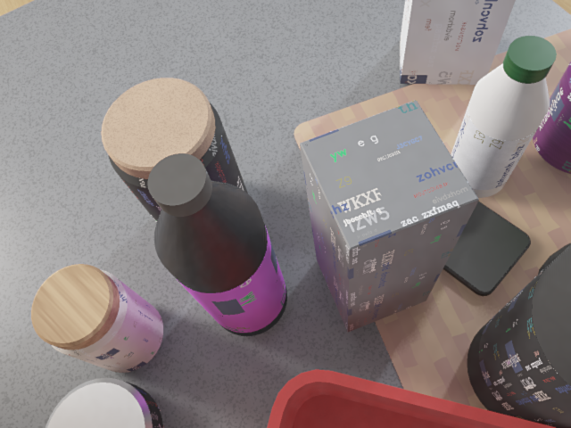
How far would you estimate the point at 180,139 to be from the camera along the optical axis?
33.6cm

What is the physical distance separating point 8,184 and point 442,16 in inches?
17.93

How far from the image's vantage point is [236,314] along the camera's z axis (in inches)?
14.26

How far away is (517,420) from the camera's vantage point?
0.306 m

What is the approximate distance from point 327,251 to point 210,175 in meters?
0.099

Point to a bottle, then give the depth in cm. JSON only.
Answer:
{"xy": [504, 115], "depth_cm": 35.8}

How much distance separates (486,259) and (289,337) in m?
0.179

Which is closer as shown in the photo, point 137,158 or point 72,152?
point 137,158

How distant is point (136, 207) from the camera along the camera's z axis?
495mm

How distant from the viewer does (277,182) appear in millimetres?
490

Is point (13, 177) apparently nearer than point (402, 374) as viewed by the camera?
No

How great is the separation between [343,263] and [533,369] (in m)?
0.115

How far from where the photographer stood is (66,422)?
0.380 metres

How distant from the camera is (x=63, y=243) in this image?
1.594ft

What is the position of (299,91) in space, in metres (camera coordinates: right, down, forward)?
(0.015, -0.130, 0.535)

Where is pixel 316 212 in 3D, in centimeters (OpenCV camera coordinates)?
(2.0, -0.1, 32.5)

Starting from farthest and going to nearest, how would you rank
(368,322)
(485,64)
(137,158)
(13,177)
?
(13,177), (485,64), (368,322), (137,158)

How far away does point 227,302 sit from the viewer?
335mm
